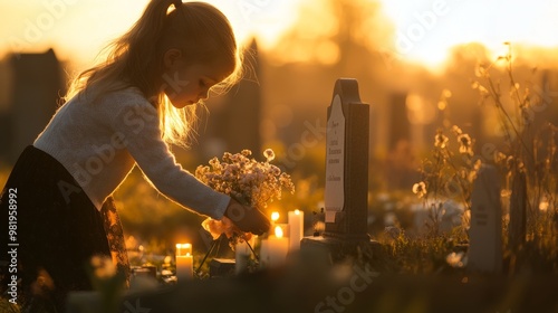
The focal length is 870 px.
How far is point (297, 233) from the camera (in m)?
5.773
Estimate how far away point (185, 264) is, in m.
5.004
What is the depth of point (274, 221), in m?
5.262
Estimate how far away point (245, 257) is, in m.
5.164
